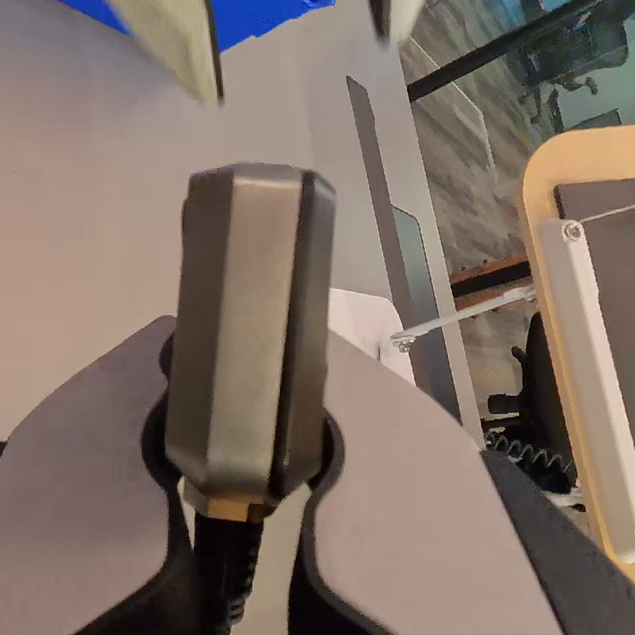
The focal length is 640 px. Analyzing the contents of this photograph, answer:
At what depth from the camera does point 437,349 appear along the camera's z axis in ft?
2.29

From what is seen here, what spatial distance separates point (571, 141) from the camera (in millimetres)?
468

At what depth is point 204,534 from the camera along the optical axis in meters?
0.09

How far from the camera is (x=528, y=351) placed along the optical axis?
6.417 ft

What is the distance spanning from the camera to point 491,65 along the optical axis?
17.530 feet

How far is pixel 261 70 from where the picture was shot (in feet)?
1.72
